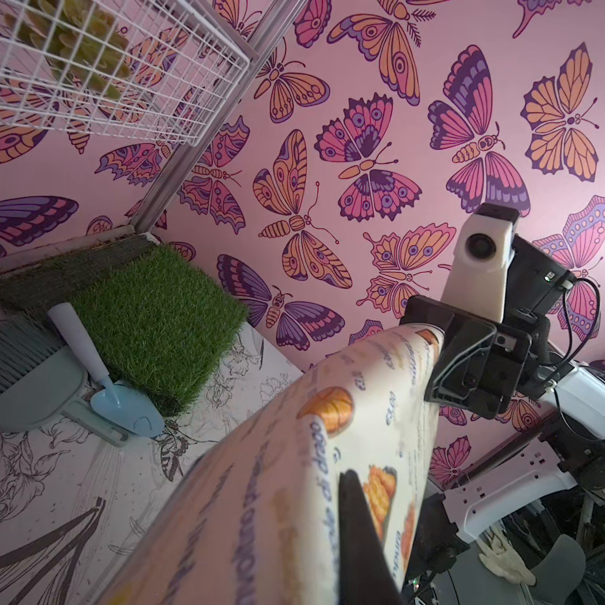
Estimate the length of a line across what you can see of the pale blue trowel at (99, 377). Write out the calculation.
True size ≈ 17.9 cm
Edges: (54, 323), (149, 437)
Size in pixels = √((149 − 54)² + (437 − 323)²) = 148 px
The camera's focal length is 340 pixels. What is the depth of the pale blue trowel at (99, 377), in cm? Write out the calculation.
Distance from the camera = focal length × true size ÷ size in pixels = 340 × 17.9 ÷ 148 = 41.1 cm
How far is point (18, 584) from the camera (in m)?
0.28
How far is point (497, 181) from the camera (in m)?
0.69
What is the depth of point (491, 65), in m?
0.63
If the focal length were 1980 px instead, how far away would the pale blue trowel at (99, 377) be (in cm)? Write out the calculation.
Distance from the camera = focal length × true size ÷ size in pixels = 1980 × 17.9 ÷ 148 = 239.5 cm
